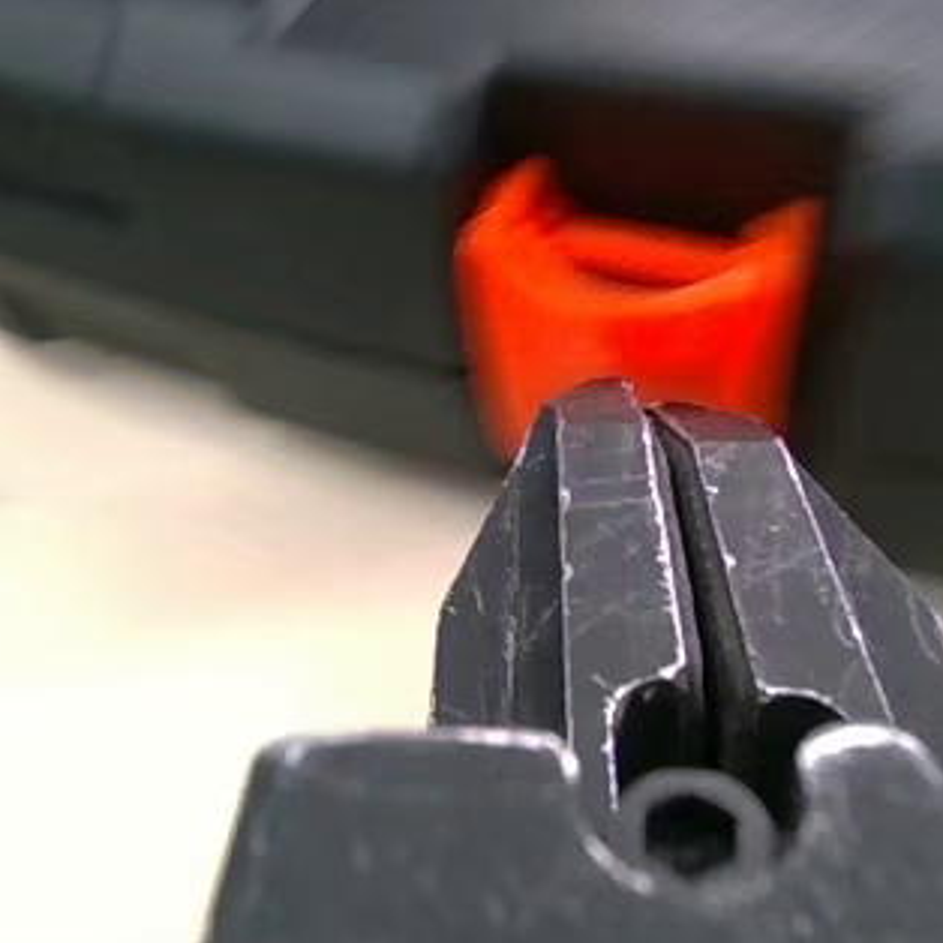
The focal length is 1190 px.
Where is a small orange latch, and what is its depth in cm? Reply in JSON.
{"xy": [569, 295], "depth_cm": 10.0}
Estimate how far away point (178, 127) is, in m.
0.112
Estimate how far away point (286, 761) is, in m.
0.052
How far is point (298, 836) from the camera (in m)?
0.048
